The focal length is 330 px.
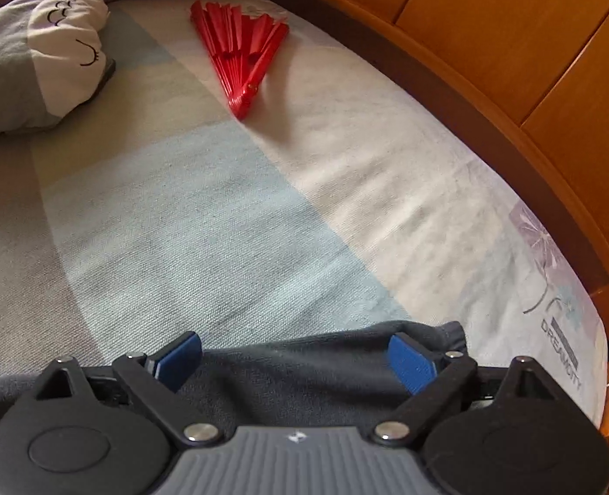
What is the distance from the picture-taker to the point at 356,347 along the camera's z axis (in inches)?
7.07

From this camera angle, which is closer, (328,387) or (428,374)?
(428,374)

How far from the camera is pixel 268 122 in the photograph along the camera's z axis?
11.17 inches

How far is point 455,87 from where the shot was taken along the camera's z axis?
0.40 meters

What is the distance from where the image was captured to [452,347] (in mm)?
184

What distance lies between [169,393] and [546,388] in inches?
4.23

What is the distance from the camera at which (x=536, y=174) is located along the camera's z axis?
1.216ft

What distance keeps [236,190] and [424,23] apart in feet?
1.41

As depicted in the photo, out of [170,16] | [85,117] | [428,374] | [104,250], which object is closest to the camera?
[428,374]

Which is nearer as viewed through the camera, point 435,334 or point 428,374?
point 428,374

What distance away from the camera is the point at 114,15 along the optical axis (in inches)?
12.86

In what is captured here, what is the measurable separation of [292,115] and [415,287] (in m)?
0.20

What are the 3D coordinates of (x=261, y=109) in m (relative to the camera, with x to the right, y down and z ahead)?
(-0.040, -0.132, 0.290)

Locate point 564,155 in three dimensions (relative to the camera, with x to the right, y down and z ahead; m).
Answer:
(0.367, -0.134, 0.337)

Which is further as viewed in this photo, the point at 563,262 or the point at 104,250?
the point at 563,262

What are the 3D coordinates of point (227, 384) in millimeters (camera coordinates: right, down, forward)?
(-39, 69, 151)

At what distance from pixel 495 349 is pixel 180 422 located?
251mm

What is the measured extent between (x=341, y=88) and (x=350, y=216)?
0.683ft

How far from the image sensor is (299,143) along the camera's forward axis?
0.28 metres

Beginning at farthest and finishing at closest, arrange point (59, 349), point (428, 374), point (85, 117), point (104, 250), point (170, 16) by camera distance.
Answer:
point (170, 16)
point (85, 117)
point (104, 250)
point (59, 349)
point (428, 374)

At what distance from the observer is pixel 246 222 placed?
0.709ft

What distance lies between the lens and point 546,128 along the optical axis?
0.34 metres

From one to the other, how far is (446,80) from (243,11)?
343 millimetres
